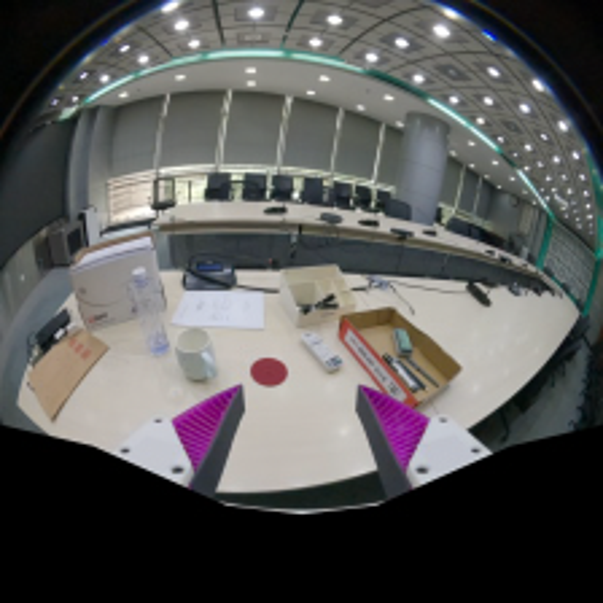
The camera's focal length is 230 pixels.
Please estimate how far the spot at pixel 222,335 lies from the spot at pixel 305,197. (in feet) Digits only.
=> 16.1
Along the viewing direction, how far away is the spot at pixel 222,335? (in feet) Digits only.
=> 2.1
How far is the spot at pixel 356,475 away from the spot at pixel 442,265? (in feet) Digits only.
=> 11.6
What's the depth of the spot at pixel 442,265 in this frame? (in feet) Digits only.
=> 10.2
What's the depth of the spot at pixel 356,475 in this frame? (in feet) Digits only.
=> 1.1
